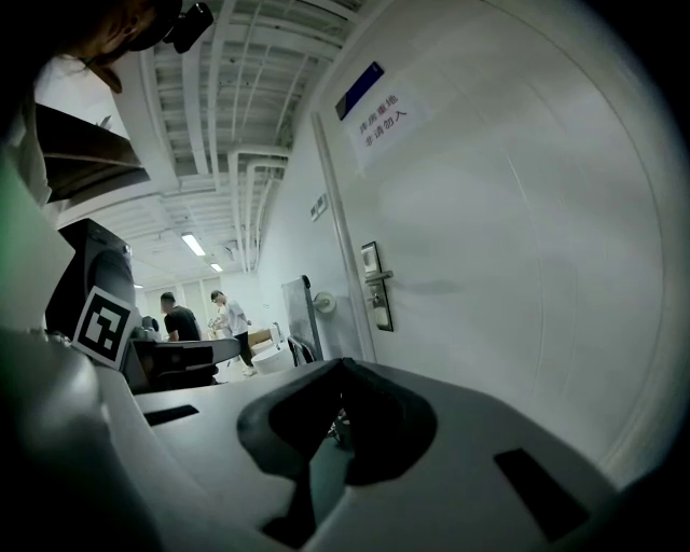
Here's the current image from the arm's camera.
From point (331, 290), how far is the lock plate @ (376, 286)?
From point (331, 290) to the lock plate @ (376, 286) it is 413 millimeters.
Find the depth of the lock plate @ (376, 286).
The range from the camera to the lock plate @ (376, 286) is 577 millimeters.
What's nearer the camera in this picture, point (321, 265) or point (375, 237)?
Between point (321, 265) and point (375, 237), the one more in the foreground is point (375, 237).
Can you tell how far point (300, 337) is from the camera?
In camera coordinates, point (300, 337) has a depth of 1015 millimeters.
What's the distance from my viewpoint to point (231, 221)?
Point (231, 221) is at a depth of 2391 millimeters.
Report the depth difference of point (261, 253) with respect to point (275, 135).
Seen from the camera, point (261, 253) lies further off than point (275, 135) by about 2186 millimeters.
